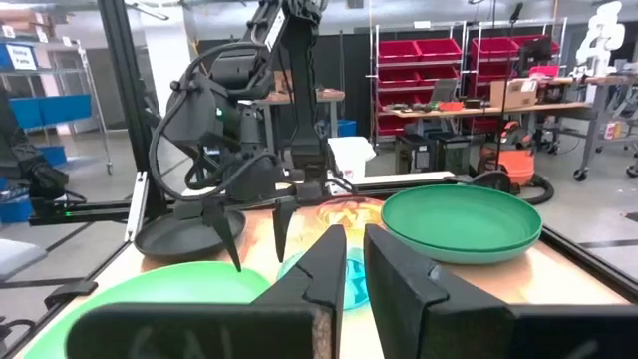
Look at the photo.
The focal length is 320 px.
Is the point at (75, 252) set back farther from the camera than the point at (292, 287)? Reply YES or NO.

YES

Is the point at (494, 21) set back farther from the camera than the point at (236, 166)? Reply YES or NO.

YES

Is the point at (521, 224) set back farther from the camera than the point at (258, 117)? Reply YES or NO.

YES

